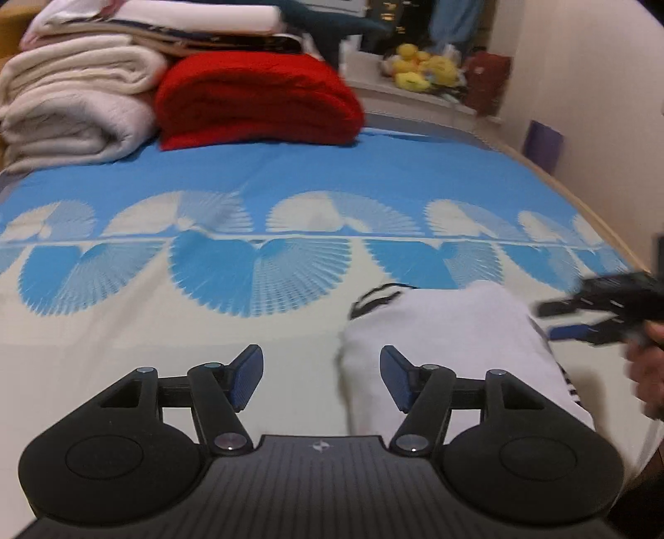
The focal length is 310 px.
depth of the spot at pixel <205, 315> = 13.6 in
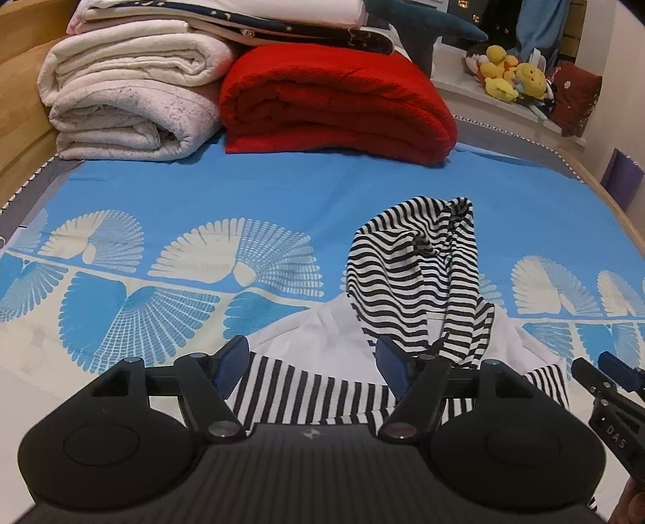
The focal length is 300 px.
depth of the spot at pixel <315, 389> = 12.4 in
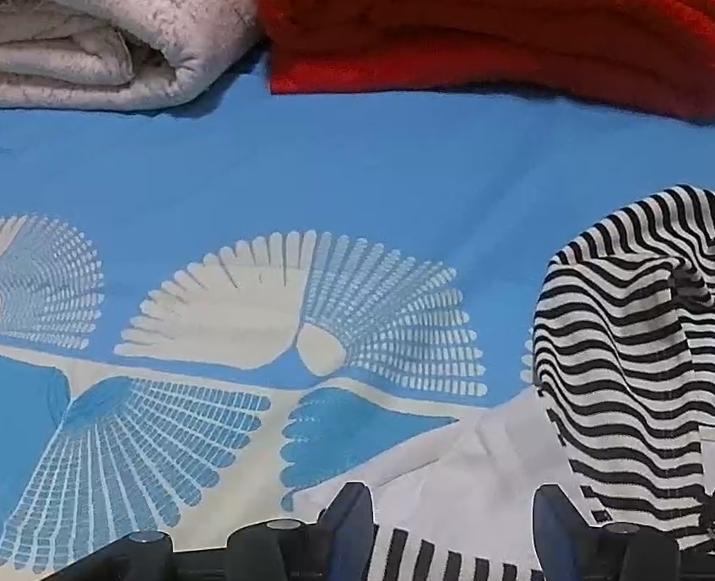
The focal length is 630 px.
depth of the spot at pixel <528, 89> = 28.5 in
